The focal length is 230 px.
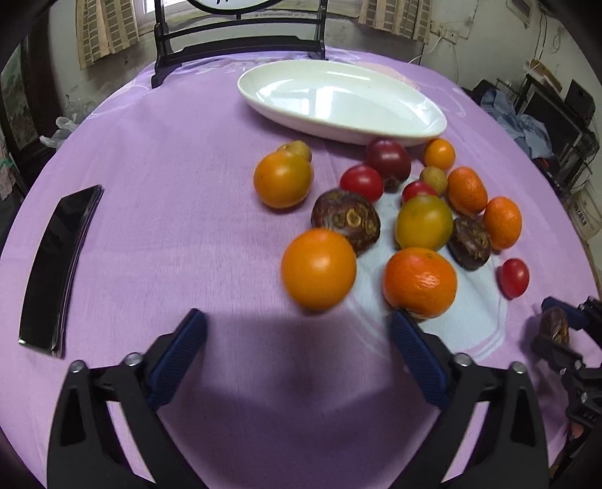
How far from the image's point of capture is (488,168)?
22.1cm

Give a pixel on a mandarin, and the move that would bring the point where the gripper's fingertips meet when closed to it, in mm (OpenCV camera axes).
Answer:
[419,282], offset (58, -18, -32)

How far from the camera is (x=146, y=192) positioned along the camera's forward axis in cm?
15.7

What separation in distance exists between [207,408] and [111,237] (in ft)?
0.448

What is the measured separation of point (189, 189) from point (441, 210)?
0.176 metres

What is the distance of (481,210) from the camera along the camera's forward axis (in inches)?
5.93

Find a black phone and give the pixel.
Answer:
[55, 263]

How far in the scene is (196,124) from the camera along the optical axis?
20.9cm

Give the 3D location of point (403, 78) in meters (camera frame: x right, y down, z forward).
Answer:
(0.217, -0.349, 0.345)

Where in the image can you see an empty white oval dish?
(339, 101)

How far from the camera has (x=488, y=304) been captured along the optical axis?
124mm

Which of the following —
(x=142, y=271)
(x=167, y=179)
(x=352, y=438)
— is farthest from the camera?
(x=167, y=179)

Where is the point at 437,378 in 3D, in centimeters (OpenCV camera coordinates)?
(5.0, 4.7, 6.2)

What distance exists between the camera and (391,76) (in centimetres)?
34.9

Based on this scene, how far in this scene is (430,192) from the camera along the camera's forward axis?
0.479 ft

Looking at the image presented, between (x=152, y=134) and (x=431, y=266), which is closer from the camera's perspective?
(x=431, y=266)

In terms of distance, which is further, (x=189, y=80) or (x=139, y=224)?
(x=189, y=80)

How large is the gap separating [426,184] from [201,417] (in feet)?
0.673

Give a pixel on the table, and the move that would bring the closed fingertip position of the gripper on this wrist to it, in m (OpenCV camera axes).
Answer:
(169, 169), offset (-0.111, -0.103, 0.040)

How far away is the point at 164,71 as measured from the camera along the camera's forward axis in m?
0.323

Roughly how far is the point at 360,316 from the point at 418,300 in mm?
34
